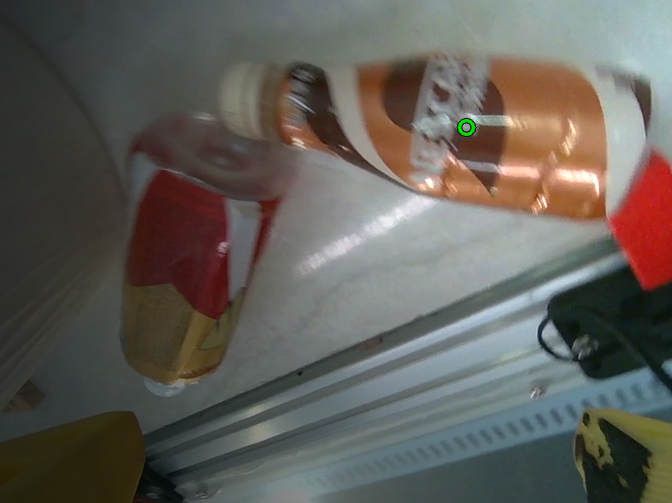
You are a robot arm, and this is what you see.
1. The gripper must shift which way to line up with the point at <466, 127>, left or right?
right
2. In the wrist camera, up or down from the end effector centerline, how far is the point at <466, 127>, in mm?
50 up
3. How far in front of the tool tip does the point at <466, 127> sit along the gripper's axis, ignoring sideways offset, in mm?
88
